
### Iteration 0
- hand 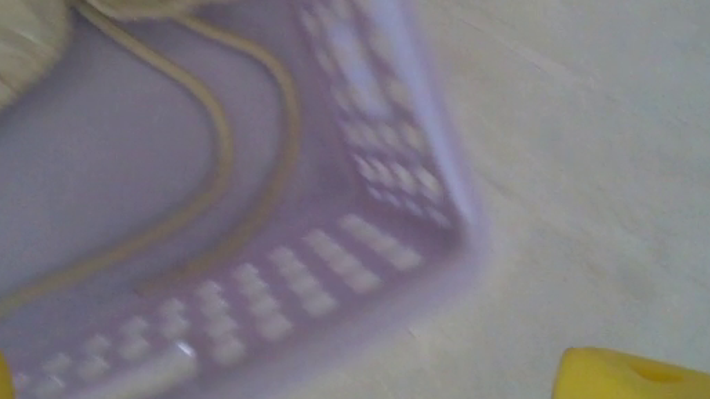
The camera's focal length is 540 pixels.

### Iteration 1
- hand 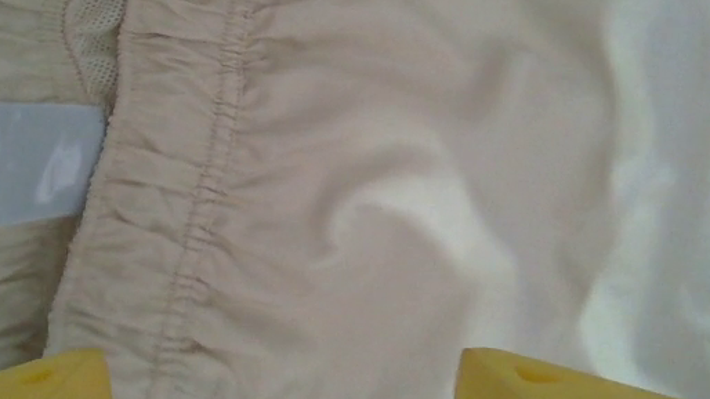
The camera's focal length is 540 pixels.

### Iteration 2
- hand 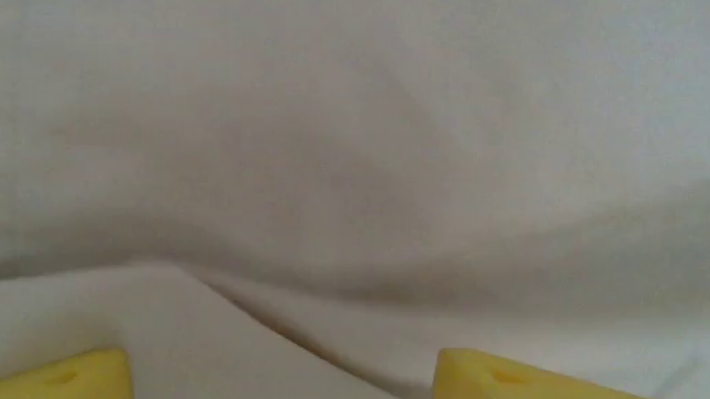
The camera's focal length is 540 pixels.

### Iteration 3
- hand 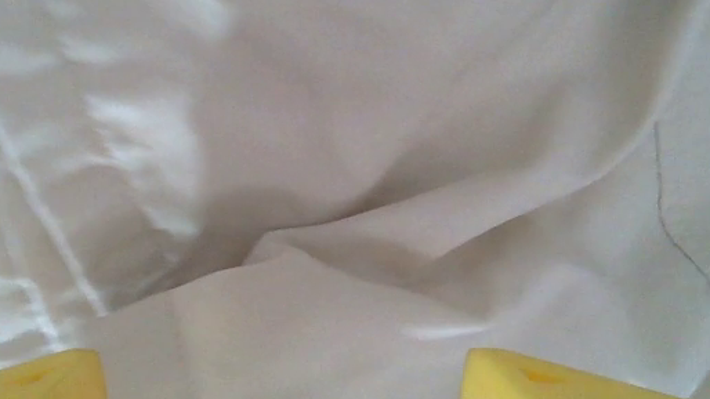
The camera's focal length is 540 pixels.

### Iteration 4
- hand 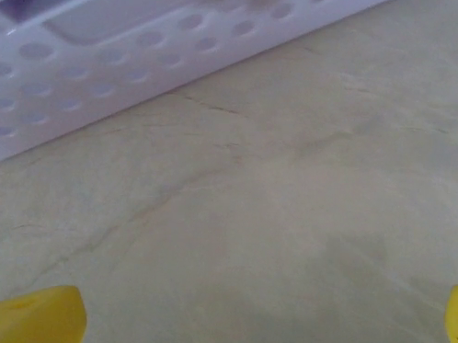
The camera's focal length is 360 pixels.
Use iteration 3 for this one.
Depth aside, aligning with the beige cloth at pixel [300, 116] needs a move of 0.5 centimeters right and 2.3 centimeters up.
